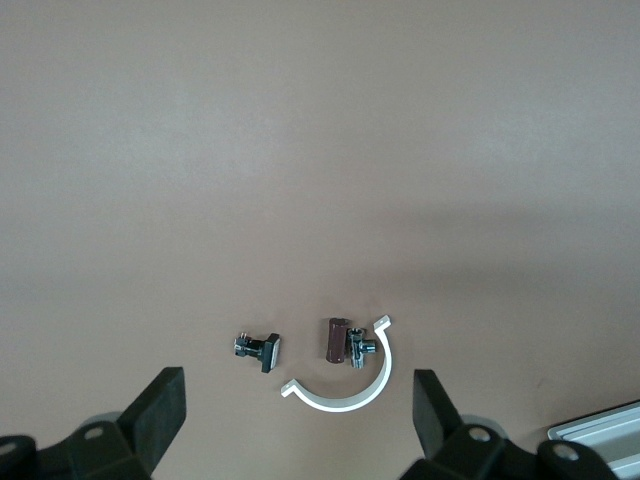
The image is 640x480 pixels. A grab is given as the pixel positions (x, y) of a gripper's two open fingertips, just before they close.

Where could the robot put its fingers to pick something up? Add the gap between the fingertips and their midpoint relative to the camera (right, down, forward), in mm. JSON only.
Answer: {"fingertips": [[320, 335], [352, 335]], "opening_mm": 49, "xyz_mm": [20, 137, 584]}

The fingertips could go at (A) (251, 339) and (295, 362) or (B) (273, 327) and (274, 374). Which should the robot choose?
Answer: B

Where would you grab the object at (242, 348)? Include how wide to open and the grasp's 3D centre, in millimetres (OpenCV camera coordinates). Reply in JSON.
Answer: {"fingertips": [[261, 327], [267, 375]], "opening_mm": 78, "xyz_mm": [-89, 163, 587]}

